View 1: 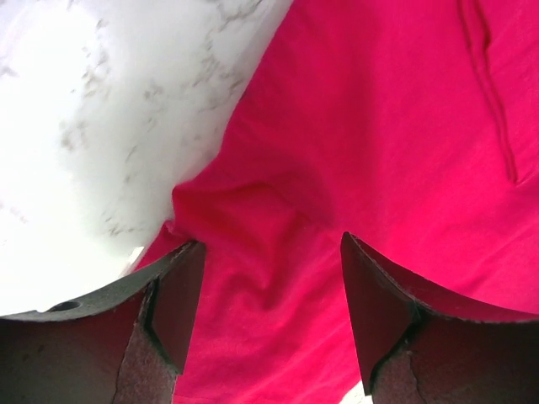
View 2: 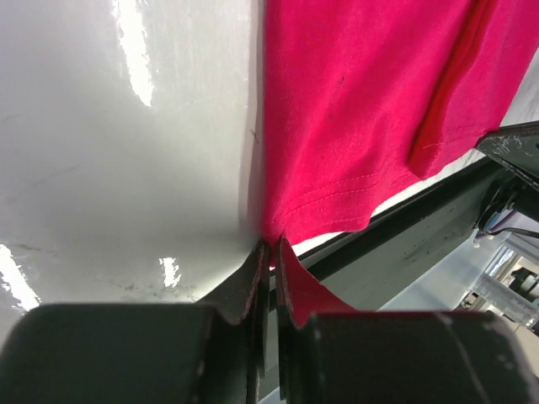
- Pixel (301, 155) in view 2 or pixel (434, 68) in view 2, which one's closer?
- Pixel (301, 155) in view 2
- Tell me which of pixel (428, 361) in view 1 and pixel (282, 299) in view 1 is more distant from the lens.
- Pixel (282, 299) in view 1
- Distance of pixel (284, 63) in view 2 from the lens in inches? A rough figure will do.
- ~4 inches
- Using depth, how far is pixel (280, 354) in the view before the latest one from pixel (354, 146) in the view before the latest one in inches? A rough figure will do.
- ~5 inches
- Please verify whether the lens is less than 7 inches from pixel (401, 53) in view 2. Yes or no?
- Yes
